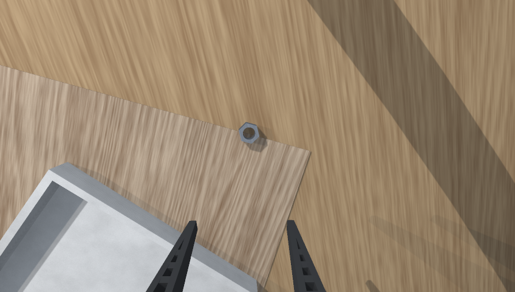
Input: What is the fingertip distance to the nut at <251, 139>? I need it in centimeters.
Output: 11 centimeters
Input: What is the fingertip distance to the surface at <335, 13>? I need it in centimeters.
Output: 22 centimeters
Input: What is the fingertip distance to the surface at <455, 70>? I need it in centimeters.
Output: 28 centimeters
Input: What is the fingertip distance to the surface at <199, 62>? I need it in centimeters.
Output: 17 centimeters
